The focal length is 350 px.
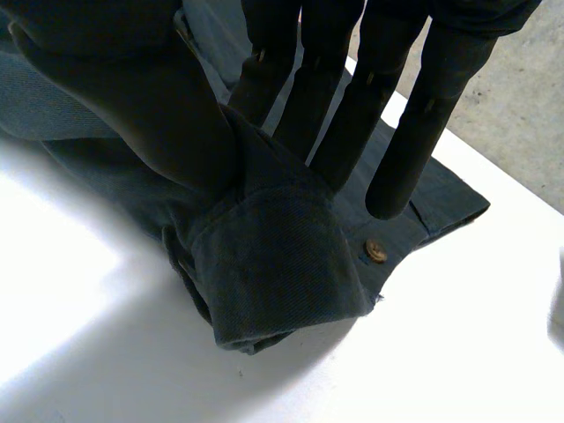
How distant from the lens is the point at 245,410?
0.15 meters

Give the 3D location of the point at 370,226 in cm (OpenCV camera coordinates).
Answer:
(7.5, 1.4, 28.4)

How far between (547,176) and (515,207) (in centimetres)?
16.2

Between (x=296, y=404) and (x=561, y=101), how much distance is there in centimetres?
64.7

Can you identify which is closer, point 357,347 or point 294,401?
point 294,401

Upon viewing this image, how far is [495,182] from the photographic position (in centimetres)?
54.2

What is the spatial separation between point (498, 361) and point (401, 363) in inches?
3.56

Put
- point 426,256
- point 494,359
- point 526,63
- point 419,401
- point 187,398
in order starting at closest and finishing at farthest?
point 187,398, point 419,401, point 494,359, point 426,256, point 526,63

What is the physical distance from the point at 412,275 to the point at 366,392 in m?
0.11

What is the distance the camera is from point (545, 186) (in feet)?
1.97

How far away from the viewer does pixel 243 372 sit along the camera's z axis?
163 millimetres

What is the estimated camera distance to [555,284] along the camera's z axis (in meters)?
0.36

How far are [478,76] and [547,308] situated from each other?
440 mm

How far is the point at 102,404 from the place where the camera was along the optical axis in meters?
0.14

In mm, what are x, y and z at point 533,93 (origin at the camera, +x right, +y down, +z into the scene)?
(420, -190, 567)

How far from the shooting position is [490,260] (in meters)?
0.34

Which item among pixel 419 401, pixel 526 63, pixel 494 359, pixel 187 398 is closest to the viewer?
pixel 187 398

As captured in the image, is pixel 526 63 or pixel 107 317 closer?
pixel 107 317

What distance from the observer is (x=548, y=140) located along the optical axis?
22.67 inches

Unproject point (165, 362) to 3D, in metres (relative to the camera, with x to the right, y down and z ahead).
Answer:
(-0.051, 0.069, 0.156)

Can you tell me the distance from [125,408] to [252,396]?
54 millimetres

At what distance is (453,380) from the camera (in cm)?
20.6

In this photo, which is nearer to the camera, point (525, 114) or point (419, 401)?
point (419, 401)
